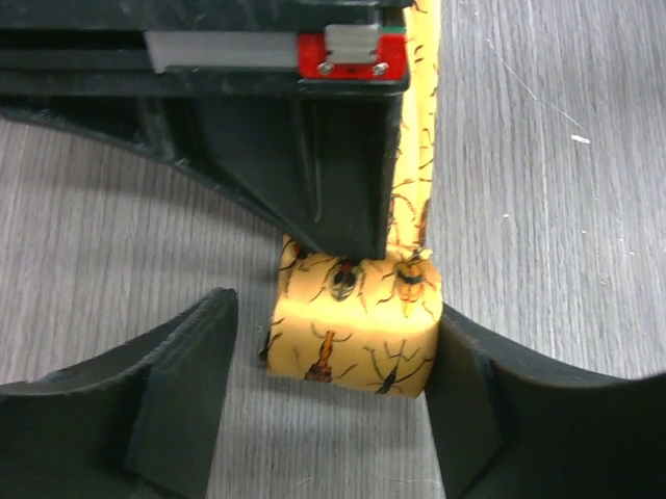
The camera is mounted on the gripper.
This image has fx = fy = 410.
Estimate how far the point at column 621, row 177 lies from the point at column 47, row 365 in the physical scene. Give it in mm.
They're about 245 mm apart.
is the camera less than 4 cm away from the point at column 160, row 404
no
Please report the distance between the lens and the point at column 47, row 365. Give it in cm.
Around 14.2 cm.
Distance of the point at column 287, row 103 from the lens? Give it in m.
The depth is 0.091 m.
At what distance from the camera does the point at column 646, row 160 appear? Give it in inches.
Estimated at 7.3 in.
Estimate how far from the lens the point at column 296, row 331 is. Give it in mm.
Roughly 120 mm from the viewpoint.
